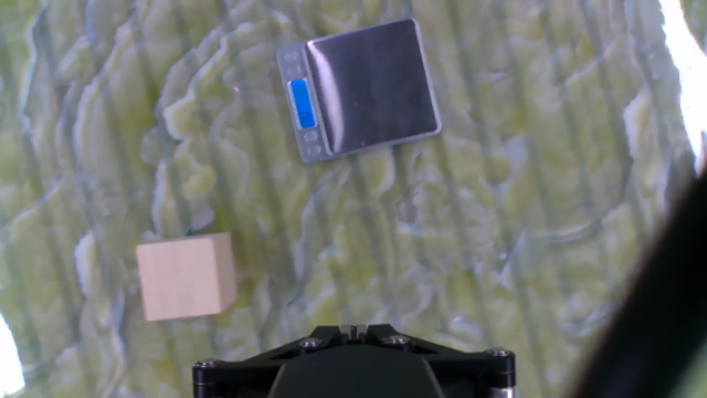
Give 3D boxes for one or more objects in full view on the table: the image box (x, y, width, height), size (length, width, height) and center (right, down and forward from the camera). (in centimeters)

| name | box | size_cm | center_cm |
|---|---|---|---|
| wooden cube | [137, 232, 99, 89] | [6.5, 6.2, 6.0] | [-13.5, 6.2, 42.4] |

